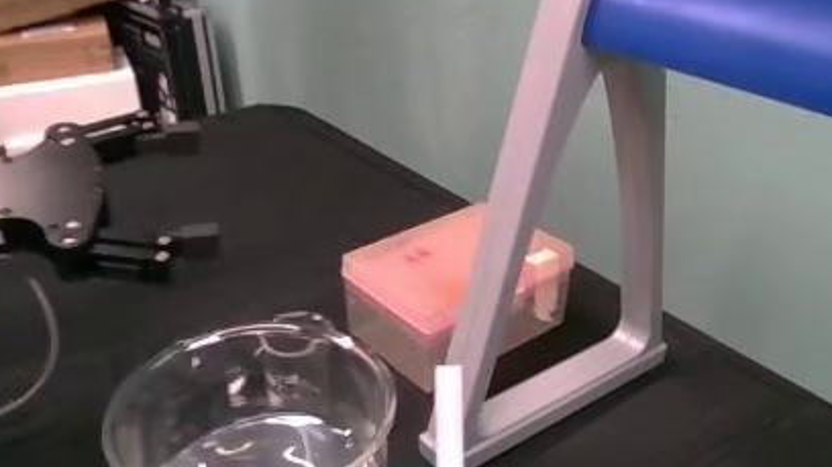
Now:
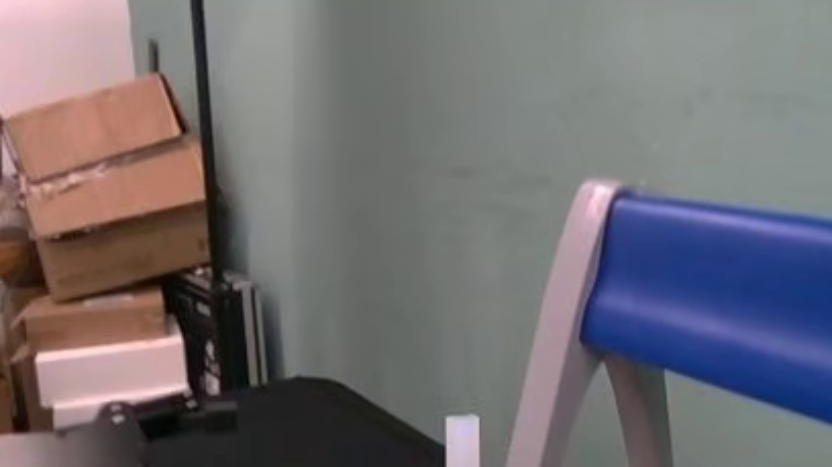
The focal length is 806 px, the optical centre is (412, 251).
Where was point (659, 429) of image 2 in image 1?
[655, 143]
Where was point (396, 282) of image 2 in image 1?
[358, 5]
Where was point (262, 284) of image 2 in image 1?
[213, 12]
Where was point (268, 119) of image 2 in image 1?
out of view
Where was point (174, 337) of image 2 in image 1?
[124, 71]
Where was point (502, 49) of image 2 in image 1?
out of view
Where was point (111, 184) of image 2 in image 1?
out of view
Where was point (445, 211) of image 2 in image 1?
out of view
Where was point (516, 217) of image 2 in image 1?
out of view
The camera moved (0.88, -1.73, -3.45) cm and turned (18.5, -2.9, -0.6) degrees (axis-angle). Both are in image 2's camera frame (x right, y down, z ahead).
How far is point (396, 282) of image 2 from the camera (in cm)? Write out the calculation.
Same point in image 1: (358, 5)
Lens distortion: small
With the camera's turn undone = (358, 5) rotated by (-18.5, 2.9, 0.6) degrees = (402, 272)
Shift in y = 272 - 282 = -10 px
Pixels from centre = 272 - 251 = 21 px
Depth = (focal length * move down - pixels from centre * move ahead) / shift = (806 * (-1.73) - 21 * (-3.45)) / (-10) = (-1394.38 - (-72.45)) / (-10) = -1321.93 / (-10) = 132.2 cm
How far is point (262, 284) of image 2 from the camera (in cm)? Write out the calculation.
Same point in image 1: (213, 12)
Lens distortion: small
With the camera's turn undone = (213, 12) rotated by (-18.5, 2.9, 0.6) degrees = (264, 278)
Shift in y = 278 - 284 = -6 px, too small to triangulate
Depth ≈ 184.2 cm
